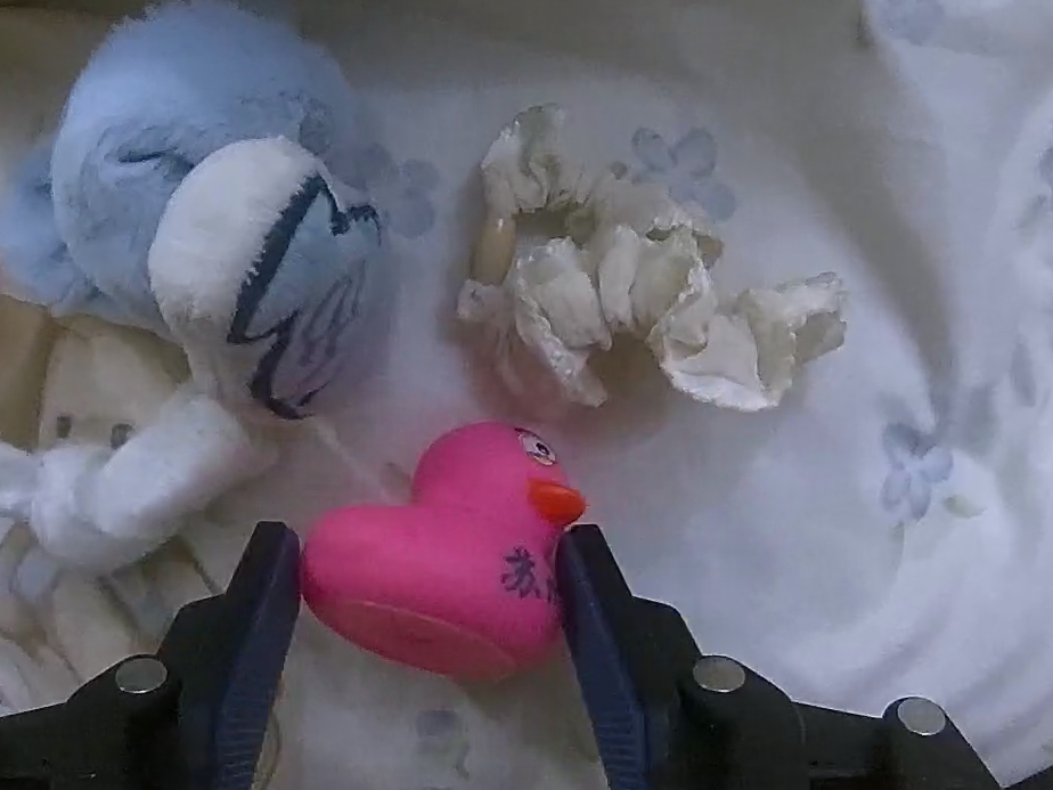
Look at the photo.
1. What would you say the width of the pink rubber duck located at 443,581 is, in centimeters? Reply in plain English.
A gripper closing on the pink rubber duck located at 443,581 needs an opening of about 3.8 cm.
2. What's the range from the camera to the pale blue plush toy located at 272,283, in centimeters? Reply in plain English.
In this image, the depth of the pale blue plush toy located at 272,283 is roughly 8.9 cm.
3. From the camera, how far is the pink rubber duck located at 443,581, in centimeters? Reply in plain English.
The range from the camera to the pink rubber duck located at 443,581 is 10.1 cm.
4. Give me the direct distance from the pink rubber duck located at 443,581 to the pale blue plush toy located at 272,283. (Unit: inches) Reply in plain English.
The distance of the pink rubber duck located at 443,581 from the pale blue plush toy located at 272,283 is about 2.0 in.
